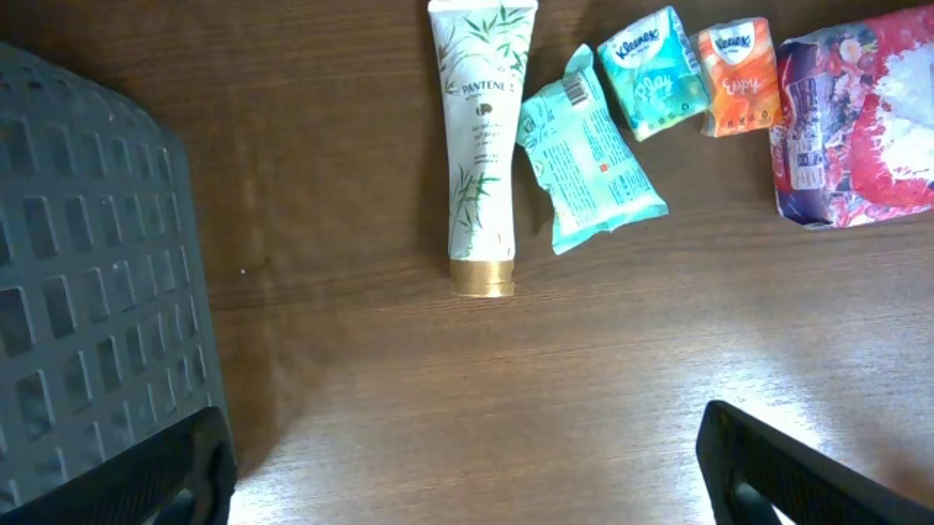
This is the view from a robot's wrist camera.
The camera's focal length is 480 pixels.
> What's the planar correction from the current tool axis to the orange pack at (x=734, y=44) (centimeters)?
The alignment correction needed for the orange pack at (x=734, y=44) in the gripper's own frame is 18.6 cm to the right and 6.5 cm up.
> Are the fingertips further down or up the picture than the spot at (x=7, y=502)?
In the picture, the fingertips appear further up.
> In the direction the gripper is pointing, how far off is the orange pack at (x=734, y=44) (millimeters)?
Something like 291 mm.
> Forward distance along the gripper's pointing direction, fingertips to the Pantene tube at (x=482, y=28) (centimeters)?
About 29.6 cm, forward only.
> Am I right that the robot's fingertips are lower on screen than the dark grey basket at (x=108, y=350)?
Yes.
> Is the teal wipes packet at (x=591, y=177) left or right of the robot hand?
right
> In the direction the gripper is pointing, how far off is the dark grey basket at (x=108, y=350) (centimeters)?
12.7 cm.
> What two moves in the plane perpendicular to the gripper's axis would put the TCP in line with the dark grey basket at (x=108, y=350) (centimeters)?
Move 18.6 cm to the left and 7.5 cm down.
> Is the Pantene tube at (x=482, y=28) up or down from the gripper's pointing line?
For pointing at the Pantene tube at (x=482, y=28), the required vertical shift in the gripper's own frame is up.
